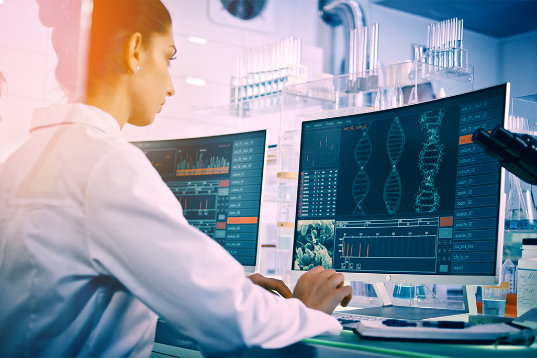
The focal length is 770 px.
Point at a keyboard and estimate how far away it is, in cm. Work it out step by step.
Pixel: (351, 319)
Endpoints: (332, 316), (381, 319)
Span in the image = √((381 - 332)² + (319 - 316)²) = 49 px
Physical span ≈ 12.4 cm
Depth = focal length · physical span / span in the image = 770 · 12.4 / 49 = 194.9 cm
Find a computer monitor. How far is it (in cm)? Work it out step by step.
Pixel: (404, 192)
Endpoints: (295, 222), (502, 168)
Span in the image = √((502 - 295)² + (222 - 168)²) = 214 px
Physical span ≈ 58.8 cm
Depth = focal length · physical span / span in the image = 770 · 58.8 / 214 = 211.6 cm
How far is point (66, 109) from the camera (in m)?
1.781
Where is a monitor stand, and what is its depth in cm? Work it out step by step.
Pixel: (417, 311)
Endpoints: (342, 311), (476, 309)
Span in the image = √((476 - 342)² + (311 - 309)²) = 134 px
Physical span ≈ 36.4 cm
Depth = focal length · physical span / span in the image = 770 · 36.4 / 134 = 209.2 cm
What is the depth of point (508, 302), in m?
2.221
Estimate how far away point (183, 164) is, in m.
2.704
